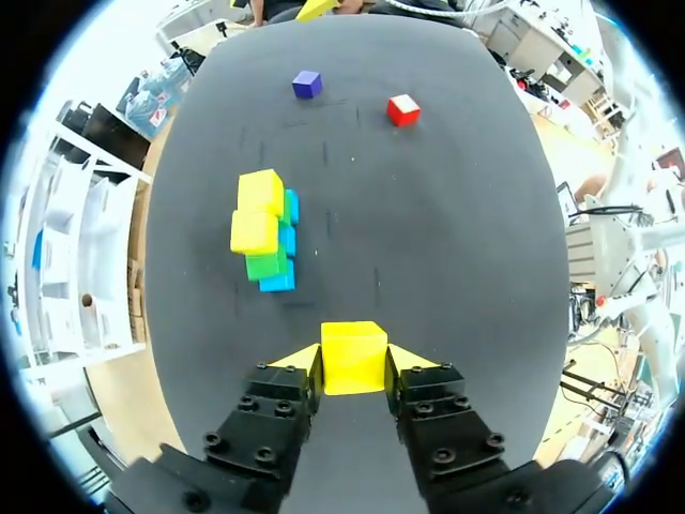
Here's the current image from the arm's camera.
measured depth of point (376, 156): 10 in
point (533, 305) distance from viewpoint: 9 in
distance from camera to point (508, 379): 9 in
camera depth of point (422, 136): 10 in
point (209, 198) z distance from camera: 10 in
